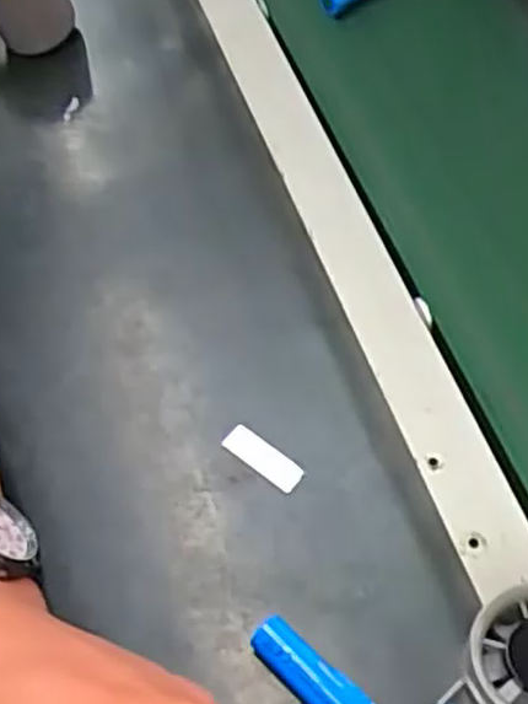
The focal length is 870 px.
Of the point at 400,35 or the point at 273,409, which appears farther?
the point at 400,35

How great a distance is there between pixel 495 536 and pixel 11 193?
0.364 meters

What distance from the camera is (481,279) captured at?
0.528 meters

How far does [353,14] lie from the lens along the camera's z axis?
0.636m

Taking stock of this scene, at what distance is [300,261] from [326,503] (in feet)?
0.493

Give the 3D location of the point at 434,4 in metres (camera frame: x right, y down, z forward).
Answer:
(0.123, -0.250, 0.643)

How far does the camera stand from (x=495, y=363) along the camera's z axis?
49.8 cm

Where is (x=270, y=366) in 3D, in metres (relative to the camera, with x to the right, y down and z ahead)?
(0.004, 0.008, 0.478)

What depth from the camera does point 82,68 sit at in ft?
2.057

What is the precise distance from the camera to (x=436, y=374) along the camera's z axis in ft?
1.568

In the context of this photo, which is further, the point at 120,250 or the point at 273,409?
the point at 120,250

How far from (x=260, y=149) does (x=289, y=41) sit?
11.4cm

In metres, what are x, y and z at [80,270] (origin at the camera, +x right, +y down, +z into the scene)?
(-0.111, -0.049, 0.532)

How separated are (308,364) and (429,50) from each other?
0.871 feet

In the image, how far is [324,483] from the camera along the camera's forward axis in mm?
441

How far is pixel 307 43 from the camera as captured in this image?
623 millimetres

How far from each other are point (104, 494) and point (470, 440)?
0.192 meters

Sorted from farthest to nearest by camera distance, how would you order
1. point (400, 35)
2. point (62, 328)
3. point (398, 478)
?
point (400, 35) > point (62, 328) > point (398, 478)

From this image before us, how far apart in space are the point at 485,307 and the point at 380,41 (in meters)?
0.219

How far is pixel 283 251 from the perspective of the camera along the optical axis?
518 millimetres

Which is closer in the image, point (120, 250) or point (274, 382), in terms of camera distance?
point (274, 382)

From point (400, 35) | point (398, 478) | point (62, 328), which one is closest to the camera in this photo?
point (398, 478)

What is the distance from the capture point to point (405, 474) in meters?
0.441
